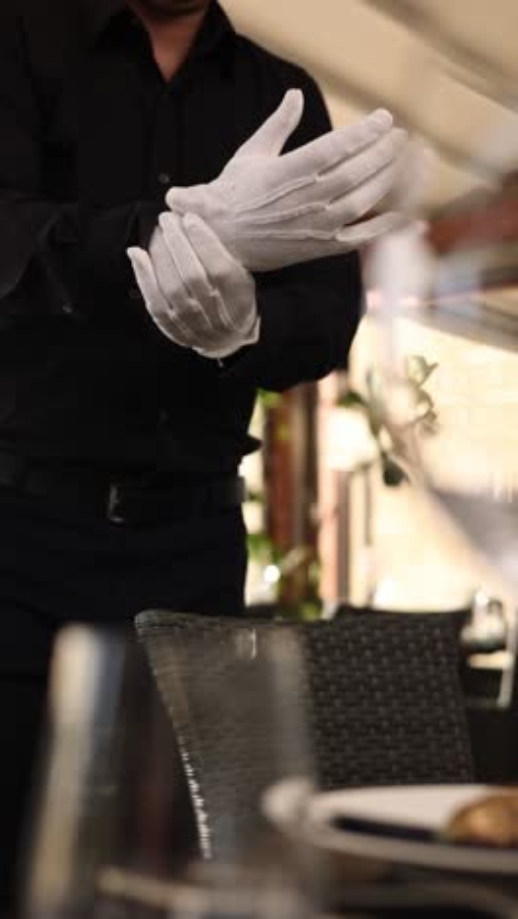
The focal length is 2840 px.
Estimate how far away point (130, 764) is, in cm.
257.0
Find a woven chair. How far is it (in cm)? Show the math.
Location: (340, 698)
Edge pixels: (171, 713), (462, 698)
Apparent span = √((462 - 171)² + (713 - 698)²) = 291 px
Actual span ≈ 44.0 cm
Distance from the camera = focal length · actual span / apparent span = 2840 · 44.0 / 291 = 429.4 cm
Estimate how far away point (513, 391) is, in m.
2.857
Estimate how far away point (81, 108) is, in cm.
472.1
